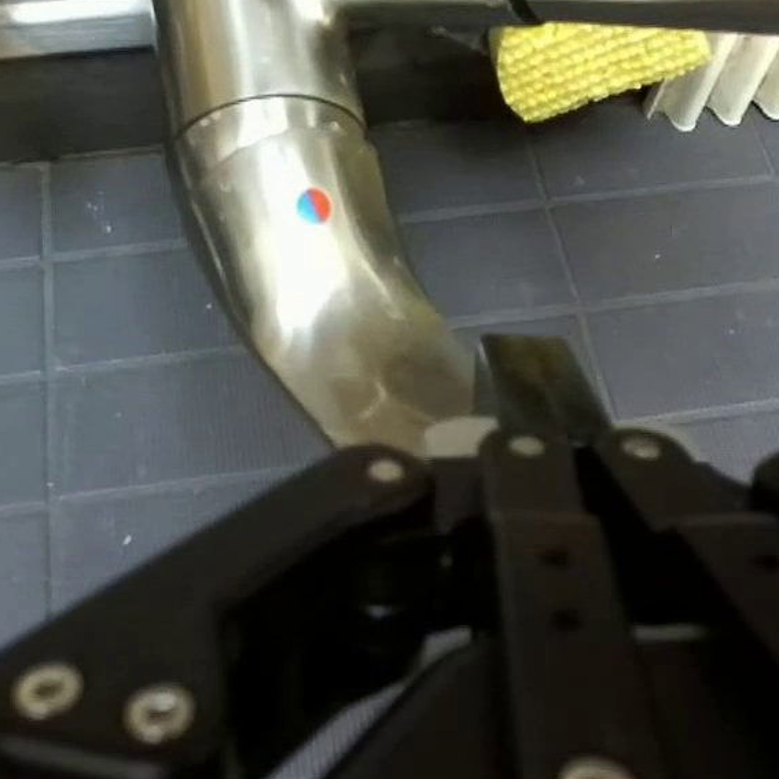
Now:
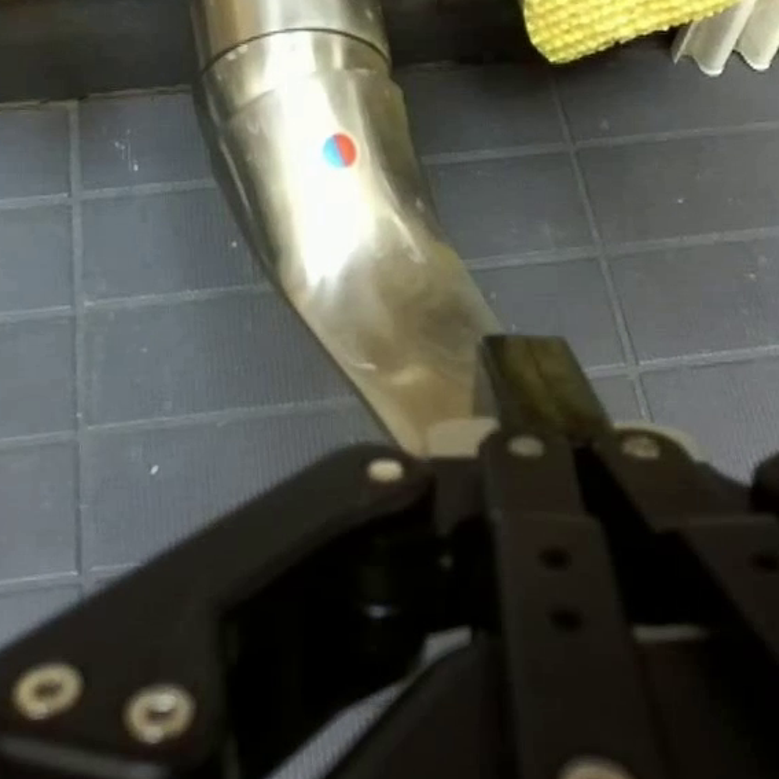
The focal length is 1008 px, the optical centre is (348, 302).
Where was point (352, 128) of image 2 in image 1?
[326, 184]
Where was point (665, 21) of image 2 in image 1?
[638, 80]
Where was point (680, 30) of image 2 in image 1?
[652, 88]
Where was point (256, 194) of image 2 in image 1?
[228, 252]
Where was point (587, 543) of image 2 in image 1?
on the gripper
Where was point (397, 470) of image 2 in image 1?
on the gripper
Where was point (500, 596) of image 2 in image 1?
on the gripper
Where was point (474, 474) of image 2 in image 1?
on the gripper
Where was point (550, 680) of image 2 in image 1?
on the gripper
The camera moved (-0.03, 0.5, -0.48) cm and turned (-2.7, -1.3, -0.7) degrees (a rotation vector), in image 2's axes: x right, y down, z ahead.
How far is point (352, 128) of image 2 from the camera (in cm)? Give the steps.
Same point in image 1: (326, 184)
Lens distortion: small
Corrected for the turn = (326, 184) rotated by (2.7, 1.3, 0.7) degrees = (351, 135)
Shift in y = 135 − 128 = 7 px, too small to triangulate
Depth ≈ 23.8 cm
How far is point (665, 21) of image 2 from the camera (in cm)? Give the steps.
Same point in image 1: (638, 80)
Lens distortion: small
Corrected for the turn = (638, 80) rotated by (2.7, 1.3, 0.7) degrees = (670, 32)
Shift in y = 32 − 21 = 11 px
Pixels from centre = 32 − 302 = -270 px
Depth = (focal length × move down − pixels from centre × move ahead) ÷ shift = (1008 × 0.5 − (-270) × (-0.48)) ÷ 11 = (504 − 129.6) ÷ 11 = 374.4 ÷ 11 = 34.0 cm
